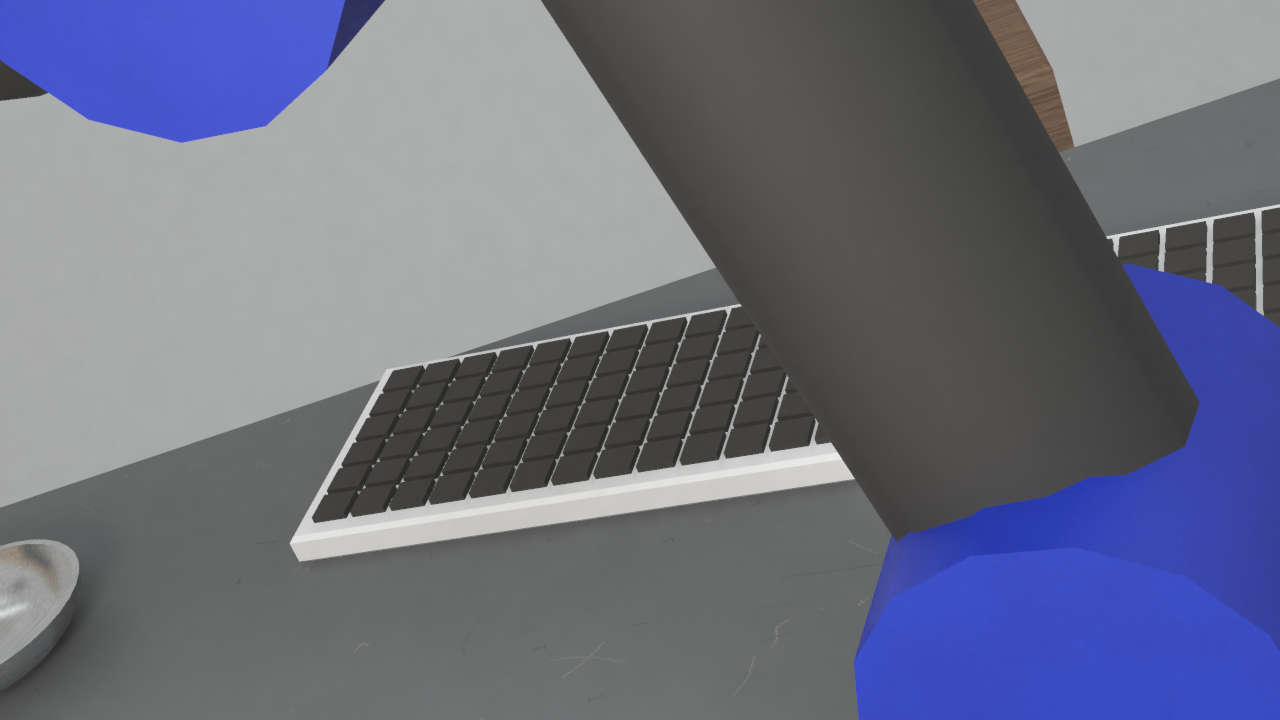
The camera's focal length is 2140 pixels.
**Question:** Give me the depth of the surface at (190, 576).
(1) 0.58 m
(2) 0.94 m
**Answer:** 2

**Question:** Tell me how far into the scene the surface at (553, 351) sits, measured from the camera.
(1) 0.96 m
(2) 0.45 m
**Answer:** 1

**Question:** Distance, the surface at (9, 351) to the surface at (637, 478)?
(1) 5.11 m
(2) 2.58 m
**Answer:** 2

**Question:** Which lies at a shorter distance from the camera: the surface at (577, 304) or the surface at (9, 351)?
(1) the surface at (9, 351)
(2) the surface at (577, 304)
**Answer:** 2

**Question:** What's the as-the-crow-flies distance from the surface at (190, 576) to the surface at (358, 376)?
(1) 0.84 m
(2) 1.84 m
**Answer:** 2

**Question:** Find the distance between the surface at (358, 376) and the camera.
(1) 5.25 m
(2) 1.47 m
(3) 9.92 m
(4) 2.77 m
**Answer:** 4

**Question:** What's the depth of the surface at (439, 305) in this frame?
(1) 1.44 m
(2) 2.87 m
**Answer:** 2

